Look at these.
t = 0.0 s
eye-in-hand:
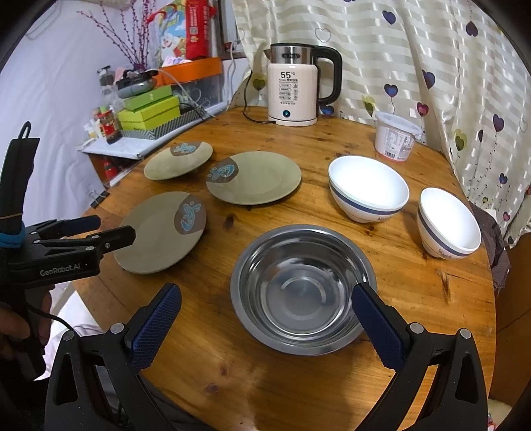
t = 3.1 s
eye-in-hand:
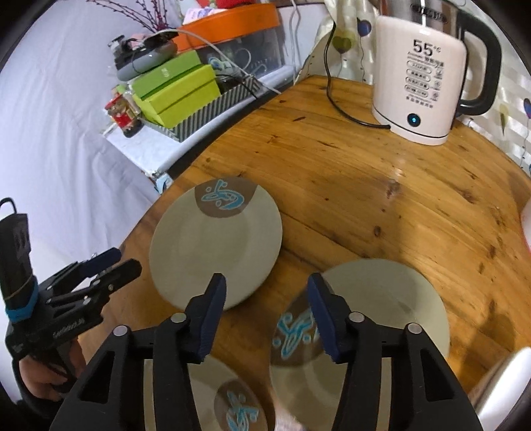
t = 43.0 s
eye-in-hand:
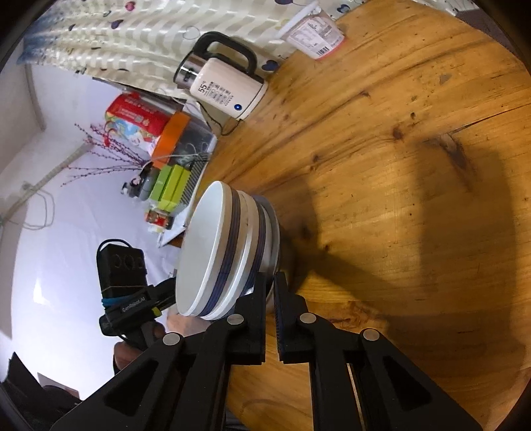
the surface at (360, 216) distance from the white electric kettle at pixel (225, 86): 48 centimeters
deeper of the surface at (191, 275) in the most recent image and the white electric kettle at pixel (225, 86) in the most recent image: the white electric kettle at pixel (225, 86) in the most recent image
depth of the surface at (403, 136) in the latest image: 12 centimeters
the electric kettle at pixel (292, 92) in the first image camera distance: 44 centimeters
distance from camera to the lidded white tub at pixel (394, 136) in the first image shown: 34 centimeters
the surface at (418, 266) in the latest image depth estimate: 9 centimeters
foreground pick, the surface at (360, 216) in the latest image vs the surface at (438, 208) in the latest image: the surface at (438, 208) in the latest image
